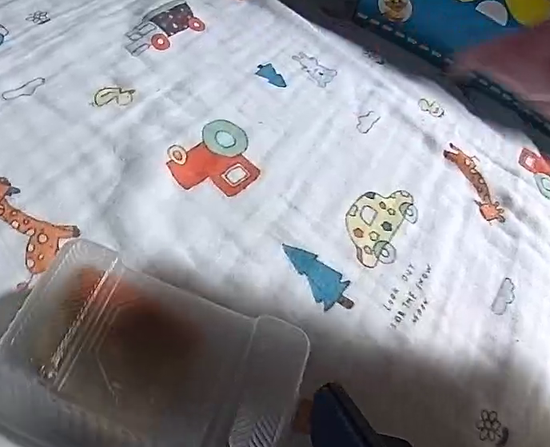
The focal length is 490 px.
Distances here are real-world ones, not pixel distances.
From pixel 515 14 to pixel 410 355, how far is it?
0.216 m

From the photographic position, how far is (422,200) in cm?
22.2

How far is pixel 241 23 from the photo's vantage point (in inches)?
10.57

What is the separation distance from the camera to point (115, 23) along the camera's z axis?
237mm

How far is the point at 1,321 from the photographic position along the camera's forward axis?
129 millimetres

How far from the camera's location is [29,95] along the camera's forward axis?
0.620 ft

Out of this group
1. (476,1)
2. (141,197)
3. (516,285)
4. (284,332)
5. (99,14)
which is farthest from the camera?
(476,1)

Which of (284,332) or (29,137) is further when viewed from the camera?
(29,137)

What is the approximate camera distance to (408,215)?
0.697ft

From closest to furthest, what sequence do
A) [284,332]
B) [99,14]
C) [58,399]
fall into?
[58,399] → [284,332] → [99,14]

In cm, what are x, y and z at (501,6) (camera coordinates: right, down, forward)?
(14.6, -12.8, 25.7)

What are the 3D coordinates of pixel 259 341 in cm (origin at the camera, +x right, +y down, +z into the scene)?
(-0.3, 3.0, 12.4)

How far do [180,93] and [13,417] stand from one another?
0.509 feet

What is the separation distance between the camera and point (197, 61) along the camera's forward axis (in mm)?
235

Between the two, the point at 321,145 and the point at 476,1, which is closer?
the point at 321,145

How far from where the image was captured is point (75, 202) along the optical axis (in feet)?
0.536

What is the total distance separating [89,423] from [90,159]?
10.8 centimetres

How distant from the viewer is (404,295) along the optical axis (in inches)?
7.31

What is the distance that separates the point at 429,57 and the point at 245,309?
0.236 metres

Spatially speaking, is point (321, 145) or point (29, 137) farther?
point (321, 145)

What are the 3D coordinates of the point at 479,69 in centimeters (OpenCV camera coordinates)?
(14.2, -10.0, 29.9)

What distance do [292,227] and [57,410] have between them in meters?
0.111

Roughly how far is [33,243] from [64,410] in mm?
68
